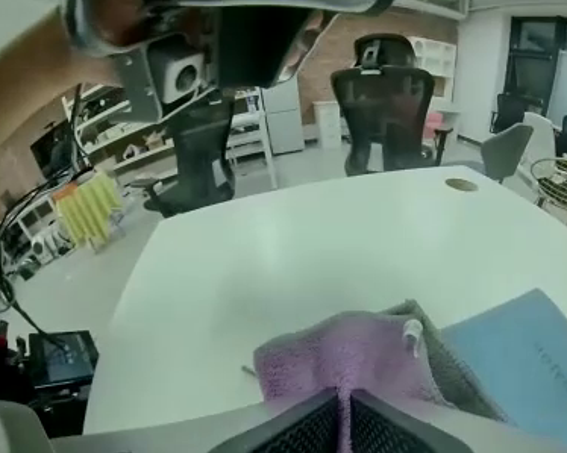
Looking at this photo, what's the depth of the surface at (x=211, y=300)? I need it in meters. About 0.208 m.
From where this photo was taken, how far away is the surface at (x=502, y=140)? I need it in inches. About 36.2 in.
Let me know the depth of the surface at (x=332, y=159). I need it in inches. About 126.1 in.
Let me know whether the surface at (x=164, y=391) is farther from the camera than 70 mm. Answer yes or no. Yes.
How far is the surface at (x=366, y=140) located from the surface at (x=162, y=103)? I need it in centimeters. About 120.5 cm.
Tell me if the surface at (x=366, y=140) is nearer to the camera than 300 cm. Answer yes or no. Yes.
